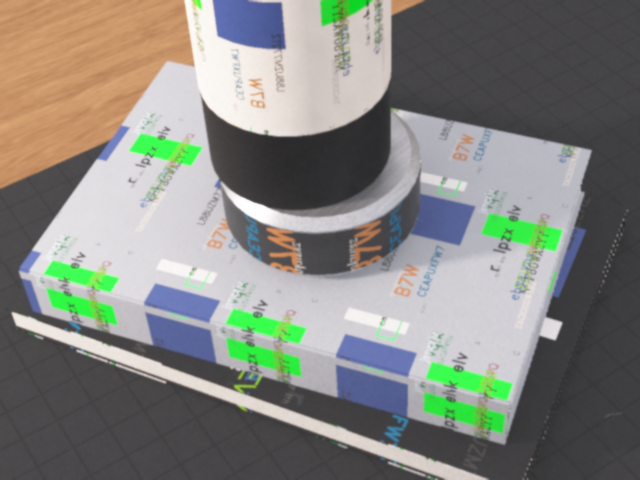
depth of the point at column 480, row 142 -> 54.6 centimeters.
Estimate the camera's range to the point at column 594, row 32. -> 66.4 centimeters.
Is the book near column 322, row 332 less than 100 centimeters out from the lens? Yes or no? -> Yes.
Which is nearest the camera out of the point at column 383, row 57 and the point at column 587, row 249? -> The point at column 383, row 57.
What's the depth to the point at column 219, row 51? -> 42.6 centimeters.
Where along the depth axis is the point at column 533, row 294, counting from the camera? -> 48.4 centimeters.
